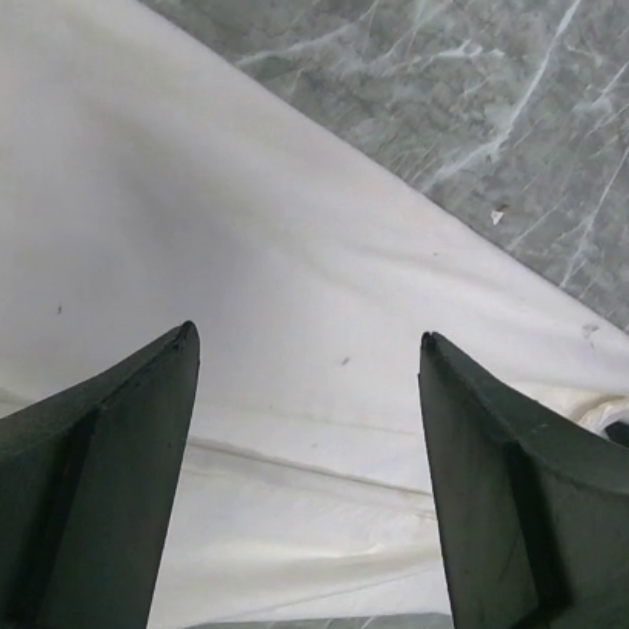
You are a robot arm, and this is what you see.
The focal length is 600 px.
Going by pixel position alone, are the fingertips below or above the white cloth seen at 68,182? Below.
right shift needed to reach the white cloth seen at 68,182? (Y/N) N
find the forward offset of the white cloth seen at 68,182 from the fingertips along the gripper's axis 72 mm forward.
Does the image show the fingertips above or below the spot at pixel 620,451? Above.
